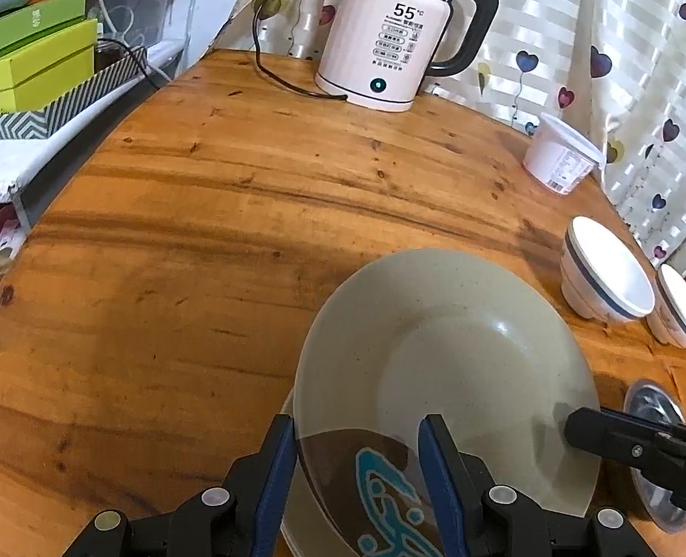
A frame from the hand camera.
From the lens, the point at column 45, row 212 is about 22.1 cm away.
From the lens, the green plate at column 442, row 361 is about 15.3 cm away.
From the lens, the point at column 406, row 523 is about 10.6 cm away.
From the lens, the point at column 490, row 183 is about 41.7 cm away.
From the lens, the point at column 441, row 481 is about 8.2 cm away.
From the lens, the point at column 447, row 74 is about 48.5 cm away.
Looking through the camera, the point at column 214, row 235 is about 24.5 cm away.
